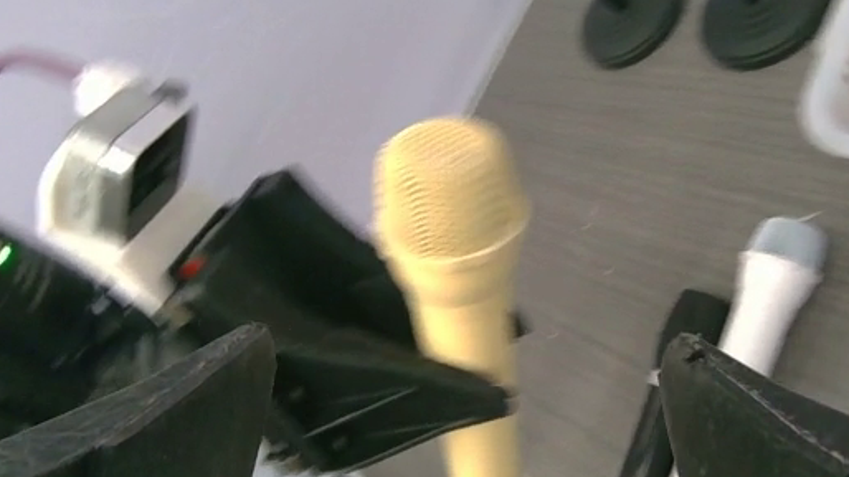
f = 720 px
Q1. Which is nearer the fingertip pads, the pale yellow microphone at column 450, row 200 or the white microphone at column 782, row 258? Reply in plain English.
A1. The pale yellow microphone is closer.

